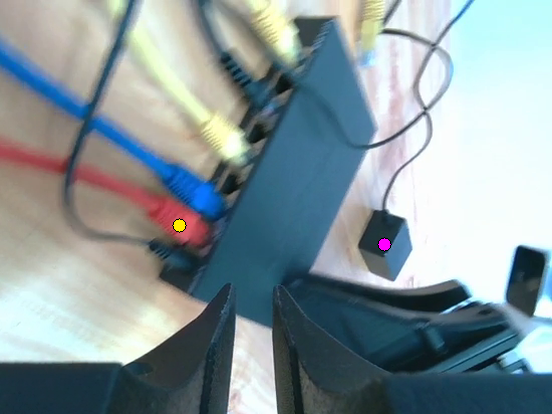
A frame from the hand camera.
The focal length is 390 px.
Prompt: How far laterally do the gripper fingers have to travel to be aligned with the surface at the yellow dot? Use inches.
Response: left by 1.3 inches

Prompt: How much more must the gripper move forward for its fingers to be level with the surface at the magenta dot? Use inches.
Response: about 6.3 inches

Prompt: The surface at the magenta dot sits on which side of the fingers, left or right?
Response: right

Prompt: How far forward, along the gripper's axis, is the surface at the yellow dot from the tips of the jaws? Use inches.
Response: about 1.3 inches

